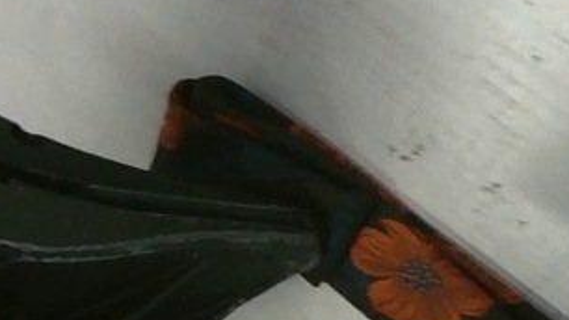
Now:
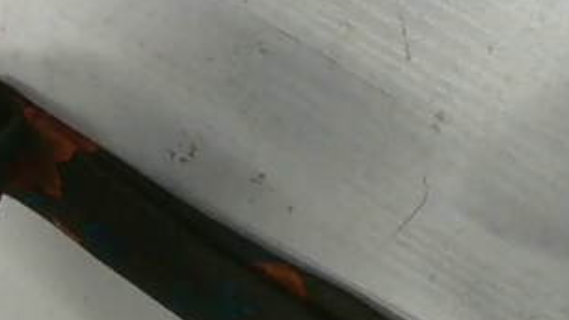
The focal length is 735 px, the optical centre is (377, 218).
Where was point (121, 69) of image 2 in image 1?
[355, 55]
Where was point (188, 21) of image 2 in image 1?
[452, 15]
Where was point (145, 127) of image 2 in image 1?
[367, 118]
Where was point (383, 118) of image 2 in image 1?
out of view
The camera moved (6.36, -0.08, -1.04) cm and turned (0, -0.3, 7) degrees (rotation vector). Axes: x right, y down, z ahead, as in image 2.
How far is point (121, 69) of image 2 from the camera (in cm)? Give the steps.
Same point in image 1: (355, 55)
Lens distortion: small
Corrected for the turn = (355, 55) rotated by (0, 0.3, -7) degrees = (339, 59)
Disparity in x = 339 - 121 = 218 px
Pixels from centre = 339 - 377 = -38 px
Depth = (focal length × move right - pixels from centre × move ahead) / disparity = (735 × 6.36 - (-38) × (-1.04)) / 218 = (4674.6 - 39.52) / 218 = 4635.08 / 218 = 21.3 cm
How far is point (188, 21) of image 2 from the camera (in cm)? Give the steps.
Same point in image 1: (452, 15)
Lens distortion: small
Corrected for the turn = (452, 15) rotated by (0, 0.3, -7) degrees = (431, 7)
Disparity in x = 431 - 188 = 243 px
Pixels from centre = 431 - 377 = 54 px
Depth = (focal length × move right - pixels from centre × move ahead) / disparity = (735 × 6.36 - 54 × (-1.04)) / 243 = (4674.6 - (-56.16)) / 243 = 4730.76 / 243 = 19.5 cm
